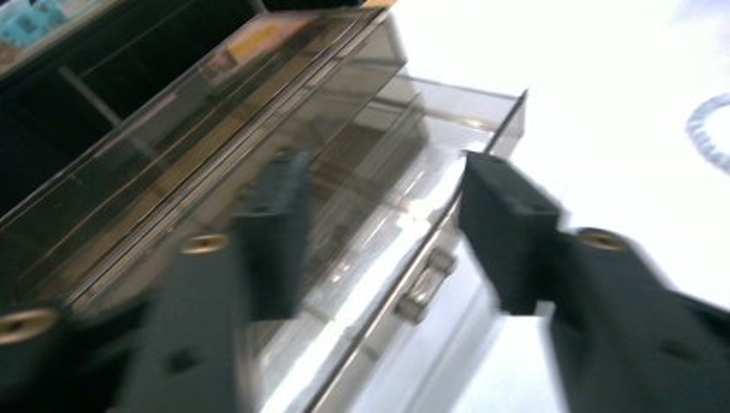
The real-world distance between the spot at (x=684, y=119) and the spot at (x=278, y=123) is approximately 0.23 meters.
From where the picture was taken, the spot at (x=278, y=123) is about 0.18 meters away.
In the real scene, the spot at (x=384, y=52) and the spot at (x=353, y=320) are separated by 0.16 meters, point to point.
